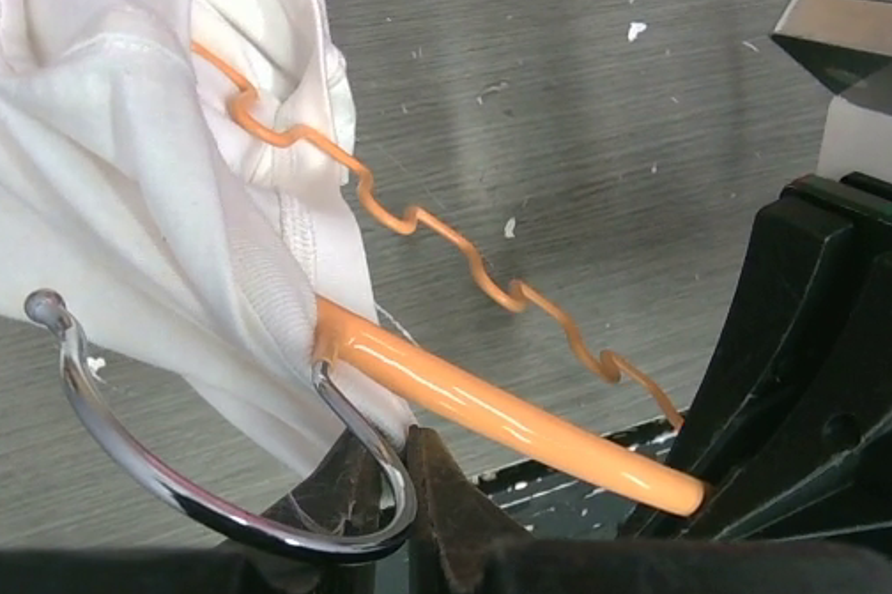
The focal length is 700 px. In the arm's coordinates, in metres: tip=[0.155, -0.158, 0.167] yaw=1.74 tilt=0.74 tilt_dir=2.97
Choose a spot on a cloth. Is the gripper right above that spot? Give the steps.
Cloth: pixel (66, 152)
Spot straight below the gripper: (391, 437)
Error right in the image ~ -0.064 m
Error up in the image ~ 0.060 m
Image right, in the arm's axes = (cos(yaw), sin(yaw)) = (cos(1.74), sin(1.74)) = (-0.168, 0.986)
Image up, in the arm's axes = (-sin(yaw), cos(yaw)) = (-0.986, -0.168)
Move = error right * image right + error up * image up = -0.064 * (-0.168, 0.986) + 0.060 * (-0.986, -0.168) = (-0.048, -0.073) m
Goal = tip + move = (0.155, -0.158) + (-0.048, -0.073) = (0.107, -0.231) m
Length of the move = sqrt((-0.048)**2 + (-0.073)**2) = 0.087 m
Lined up (within 0.02 m)? 0.087 >= 0.02, so no
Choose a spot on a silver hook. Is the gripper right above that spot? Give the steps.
Silver hook: pixel (314, 550)
Spot straight below the gripper: (391, 437)
Error right in the image ~ -0.028 m
Error up in the image ~ 0.008 m (measured parallel to the ground, though from here the point appears below the landing spot)
Image right, in the arm's axes = (cos(yaw), sin(yaw)) = (cos(1.74), sin(1.74)) = (-0.168, 0.986)
Image up, in the arm's axes = (-sin(yaw), cos(yaw)) = (-0.986, -0.168)
Move = error right * image right + error up * image up = -0.028 * (-0.168, 0.986) + 0.008 * (-0.986, -0.168) = (-0.003, -0.029) m
Goal = tip + move = (0.155, -0.158) + (-0.003, -0.029) = (0.152, -0.187) m
Length of the move = sqrt((-0.003)**2 + (-0.029)**2) = 0.029 m
Lined up (within 0.02 m)? 0.029 >= 0.02, so no
